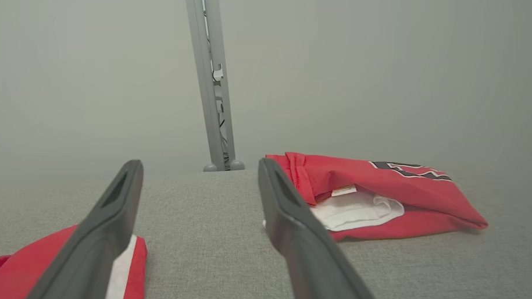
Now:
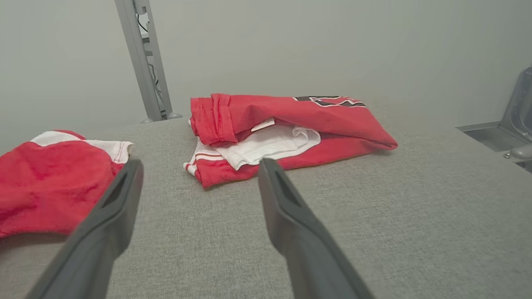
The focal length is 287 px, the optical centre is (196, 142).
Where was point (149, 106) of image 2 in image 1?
[213, 152]
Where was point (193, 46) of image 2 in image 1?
[261, 98]
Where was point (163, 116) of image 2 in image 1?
[225, 160]
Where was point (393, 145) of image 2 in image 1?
[483, 224]
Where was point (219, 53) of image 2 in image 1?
[286, 106]
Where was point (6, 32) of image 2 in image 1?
[98, 79]
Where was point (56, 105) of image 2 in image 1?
[131, 144]
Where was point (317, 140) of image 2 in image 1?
[400, 211]
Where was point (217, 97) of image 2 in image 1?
[292, 156]
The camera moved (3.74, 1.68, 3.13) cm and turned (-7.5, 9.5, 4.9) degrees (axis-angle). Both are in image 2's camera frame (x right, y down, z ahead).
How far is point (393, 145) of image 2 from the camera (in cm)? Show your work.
In image 1: (483, 224)
Lens distortion: too large to triangulate
Depth ≈ 28.1 cm
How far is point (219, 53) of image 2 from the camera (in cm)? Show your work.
In image 1: (286, 106)
Lens distortion: small
Without the rotation = (286, 106) rotated by (7.5, -9.5, -4.9) degrees = (233, 63)
Disparity in x = 233 - 219 = 14 px
Pixels from centre = 233 - 196 = 37 px
Depth = (focal length * move right - pixels from centre * move ahead) / disparity = (287 * 3.74 - 37 * 3.13) / 14 = (1073.38 - 115.81) / 14 = 957.57 / 14 = 68.4 cm
